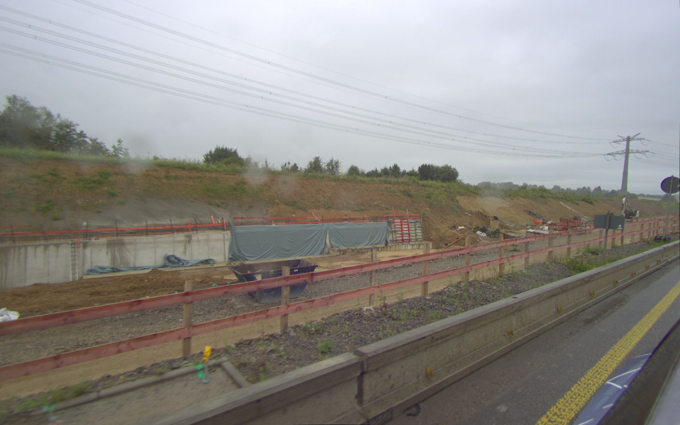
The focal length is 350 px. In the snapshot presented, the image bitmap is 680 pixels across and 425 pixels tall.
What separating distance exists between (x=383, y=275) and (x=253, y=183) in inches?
836

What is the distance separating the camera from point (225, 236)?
2929cm

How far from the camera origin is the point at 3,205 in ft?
79.4

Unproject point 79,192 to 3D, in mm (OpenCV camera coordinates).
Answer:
(-20179, -1179, 27727)

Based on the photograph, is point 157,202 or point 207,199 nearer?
point 157,202

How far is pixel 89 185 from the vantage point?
28.8 m

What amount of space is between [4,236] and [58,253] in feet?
11.3

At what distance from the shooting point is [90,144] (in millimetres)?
44713

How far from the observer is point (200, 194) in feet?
109

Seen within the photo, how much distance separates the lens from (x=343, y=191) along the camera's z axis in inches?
1786

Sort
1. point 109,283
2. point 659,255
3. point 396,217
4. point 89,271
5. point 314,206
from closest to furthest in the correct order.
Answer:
point 659,255, point 109,283, point 89,271, point 314,206, point 396,217

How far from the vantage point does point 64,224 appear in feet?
81.1

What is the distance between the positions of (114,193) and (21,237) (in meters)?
7.15

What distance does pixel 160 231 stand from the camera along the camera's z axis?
91.9 ft

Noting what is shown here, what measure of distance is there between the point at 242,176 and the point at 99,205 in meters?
14.0

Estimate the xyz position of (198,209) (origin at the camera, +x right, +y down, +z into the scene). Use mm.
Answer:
(-12286, 74, 31485)

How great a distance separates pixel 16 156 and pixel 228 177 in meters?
17.0

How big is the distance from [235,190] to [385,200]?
69.5 feet

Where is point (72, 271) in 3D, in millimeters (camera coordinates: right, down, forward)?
(-17127, 3969, 22896)

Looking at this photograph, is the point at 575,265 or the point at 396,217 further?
the point at 396,217

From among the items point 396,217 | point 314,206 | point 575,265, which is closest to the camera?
point 575,265

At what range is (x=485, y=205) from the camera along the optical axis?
61.5 metres

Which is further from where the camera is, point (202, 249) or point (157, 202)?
point (157, 202)
